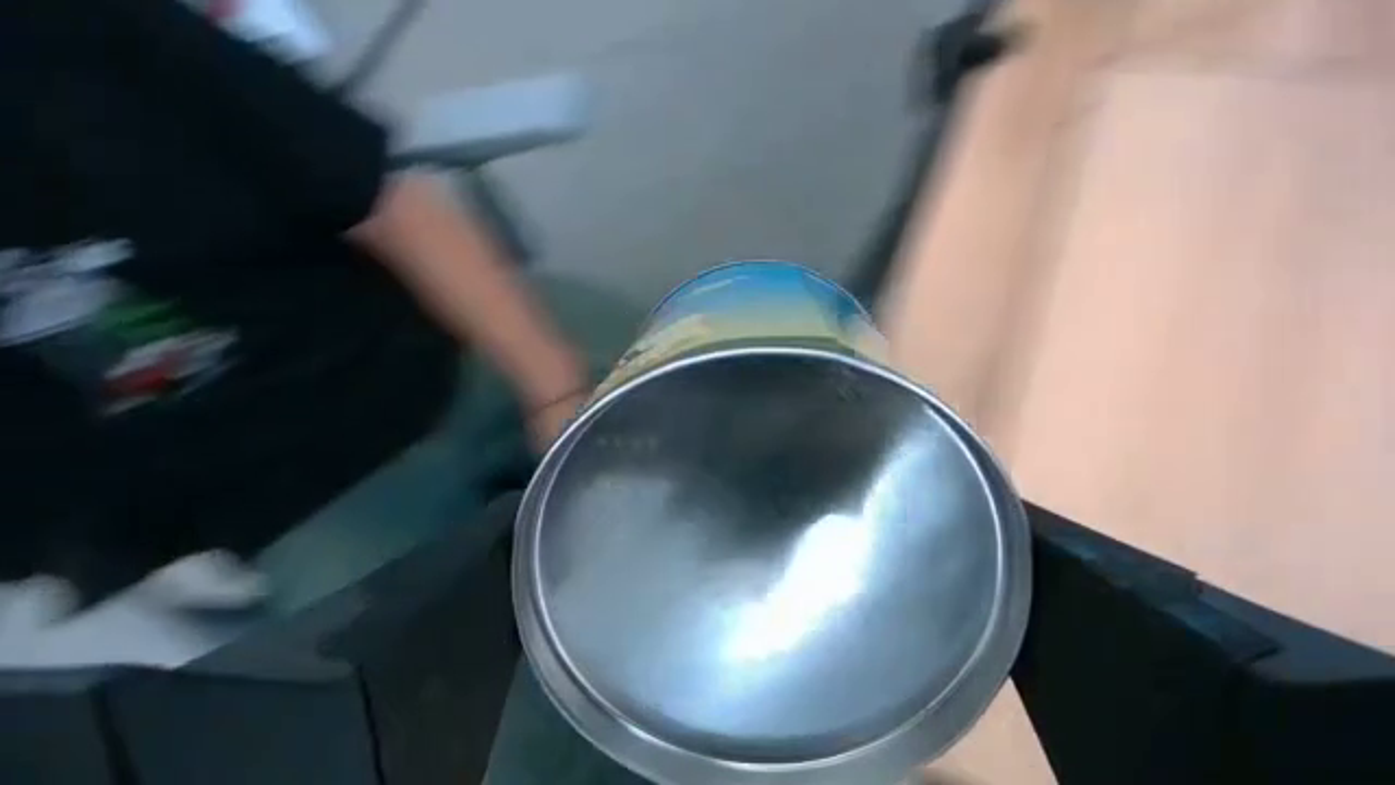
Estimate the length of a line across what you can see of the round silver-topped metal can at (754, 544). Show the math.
Real size ~ 6.7 cm
Edge pixels: (580, 413), (979, 713)
Size in the image = sqrt((979 - 580)**2 + (713 - 413)**2) = 499 px
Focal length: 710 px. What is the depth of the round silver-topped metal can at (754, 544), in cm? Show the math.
Distance from the camera = focal length * real size / size in the image = 710 * 6.7 / 499 = 9.5 cm
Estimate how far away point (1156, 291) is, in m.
0.352
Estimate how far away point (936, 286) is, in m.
0.431
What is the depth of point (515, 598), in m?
0.092
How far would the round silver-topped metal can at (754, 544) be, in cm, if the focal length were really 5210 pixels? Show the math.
Distance from the camera = focal length * real size / size in the image = 5210 * 6.7 / 499 = 70.0 cm
